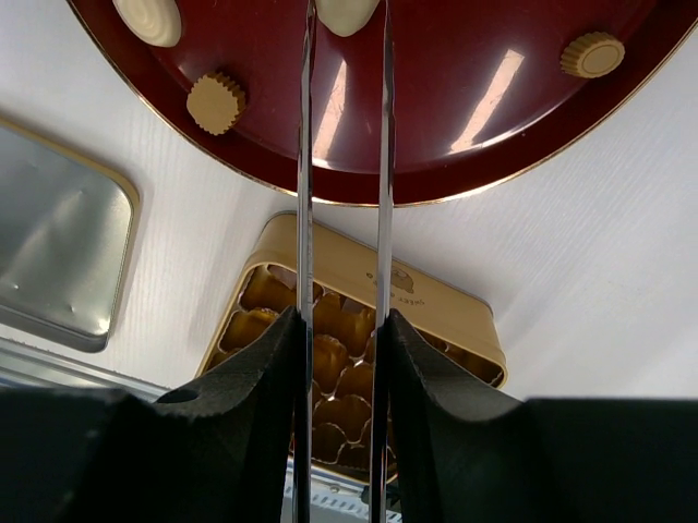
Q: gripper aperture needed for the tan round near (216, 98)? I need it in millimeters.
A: Just about 30 millimeters.
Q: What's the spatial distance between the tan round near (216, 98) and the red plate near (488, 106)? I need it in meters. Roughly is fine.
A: Roughly 0.14 meters in a straight line.
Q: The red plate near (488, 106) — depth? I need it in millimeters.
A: Its depth is about 230 millimeters.
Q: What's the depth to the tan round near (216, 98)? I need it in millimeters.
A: Close to 221 millimeters.
